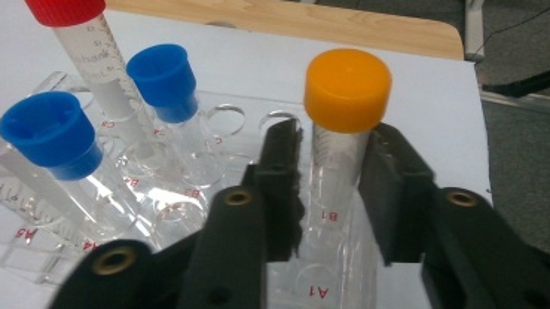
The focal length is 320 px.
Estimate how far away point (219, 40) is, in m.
0.30
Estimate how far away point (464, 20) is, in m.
1.46
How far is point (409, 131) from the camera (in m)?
0.22
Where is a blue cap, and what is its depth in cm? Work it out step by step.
Position in the image: (45, 127)
Endpoints: (33, 161), (80, 105)
Apparent size = √((80 − 33)² + (161 − 105)²) = 73 px
True size ≈ 1.6 cm
Depth = focal length × true size / apparent size = 320 × 1.6 / 73 = 7.0 cm
